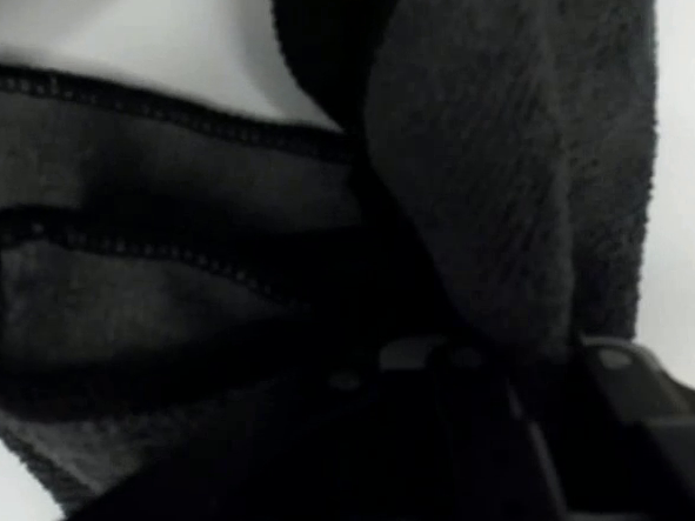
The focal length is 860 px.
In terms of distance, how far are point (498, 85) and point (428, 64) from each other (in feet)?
0.035

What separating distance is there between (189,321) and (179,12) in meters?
0.067

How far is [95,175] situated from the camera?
173 millimetres

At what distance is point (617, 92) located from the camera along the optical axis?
0.137m

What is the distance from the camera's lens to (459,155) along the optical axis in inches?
5.12

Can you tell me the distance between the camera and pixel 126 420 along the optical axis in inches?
6.07

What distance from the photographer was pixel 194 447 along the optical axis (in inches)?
4.20

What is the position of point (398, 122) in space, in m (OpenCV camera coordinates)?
(0.008, -0.021, 0.133)

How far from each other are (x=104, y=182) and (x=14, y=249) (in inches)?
0.91

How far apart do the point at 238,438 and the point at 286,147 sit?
81 millimetres

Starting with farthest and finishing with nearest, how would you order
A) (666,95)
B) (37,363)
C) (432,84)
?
(666,95), (37,363), (432,84)

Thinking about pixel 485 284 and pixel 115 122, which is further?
pixel 115 122

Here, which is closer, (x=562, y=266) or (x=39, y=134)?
(x=562, y=266)

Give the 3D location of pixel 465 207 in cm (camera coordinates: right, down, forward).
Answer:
(1.8, -0.8, 13.2)

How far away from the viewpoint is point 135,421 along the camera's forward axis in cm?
15.4

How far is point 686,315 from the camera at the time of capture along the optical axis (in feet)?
0.600

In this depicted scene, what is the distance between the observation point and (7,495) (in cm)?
17.7

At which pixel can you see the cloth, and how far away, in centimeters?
(521,72), 12.7 centimeters
